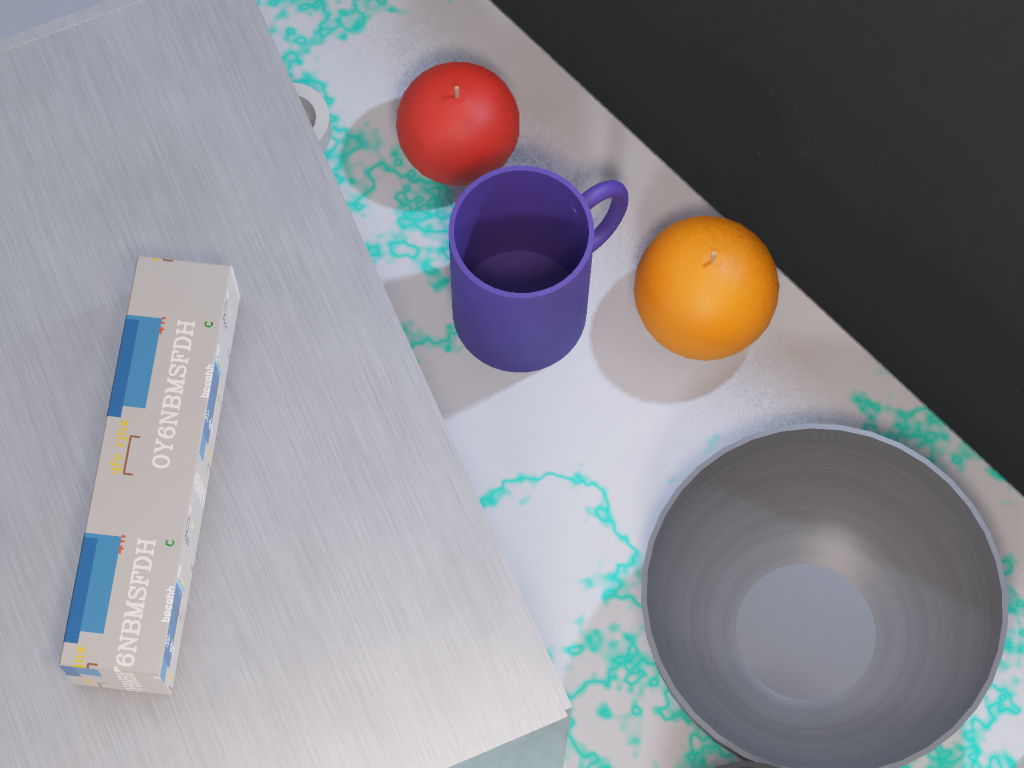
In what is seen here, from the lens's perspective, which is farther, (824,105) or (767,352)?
(824,105)

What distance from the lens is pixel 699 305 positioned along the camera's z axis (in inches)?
48.48

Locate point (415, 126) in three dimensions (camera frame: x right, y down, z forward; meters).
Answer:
(-0.057, -0.151, 1.285)

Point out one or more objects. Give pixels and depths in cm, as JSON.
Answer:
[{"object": "box", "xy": [151, 477], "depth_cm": 98.1}, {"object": "bowl", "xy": [824, 600], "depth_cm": 123.9}]

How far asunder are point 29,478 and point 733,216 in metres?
0.758

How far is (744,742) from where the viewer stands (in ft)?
3.869

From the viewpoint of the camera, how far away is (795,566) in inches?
49.07

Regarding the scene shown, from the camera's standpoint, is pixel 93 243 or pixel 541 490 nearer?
pixel 93 243

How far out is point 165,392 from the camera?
99.5 cm

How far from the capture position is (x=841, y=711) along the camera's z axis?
3.982ft

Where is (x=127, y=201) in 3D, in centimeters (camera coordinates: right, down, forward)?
(-18.8, -8.9, 107.1)

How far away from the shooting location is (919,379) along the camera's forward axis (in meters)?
1.585

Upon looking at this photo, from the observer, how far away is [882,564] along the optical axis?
1.240 metres

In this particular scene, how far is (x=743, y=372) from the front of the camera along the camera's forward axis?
1.293m

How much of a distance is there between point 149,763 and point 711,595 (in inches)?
15.02

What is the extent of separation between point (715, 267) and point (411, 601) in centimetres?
32.7

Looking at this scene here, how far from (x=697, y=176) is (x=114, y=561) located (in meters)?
0.786

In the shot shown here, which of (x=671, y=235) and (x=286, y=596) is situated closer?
(x=286, y=596)
